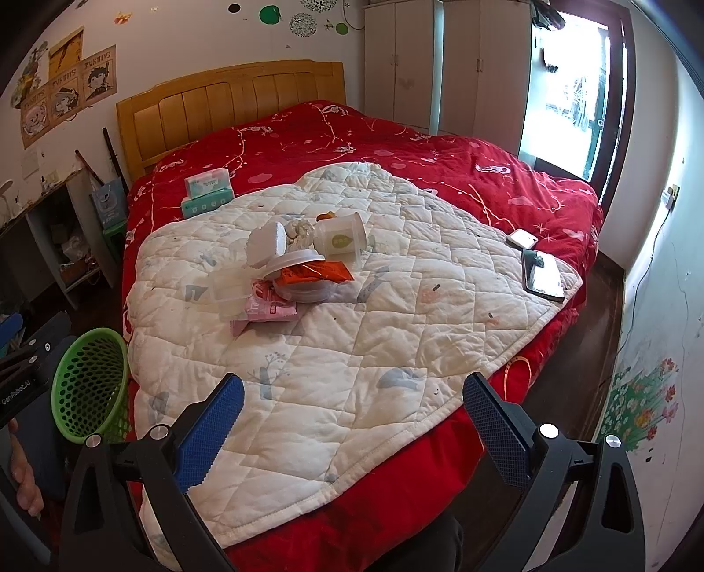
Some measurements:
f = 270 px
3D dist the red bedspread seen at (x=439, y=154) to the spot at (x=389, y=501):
1291 mm
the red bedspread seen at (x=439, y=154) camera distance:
1082 mm
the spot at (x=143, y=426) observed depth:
226 mm
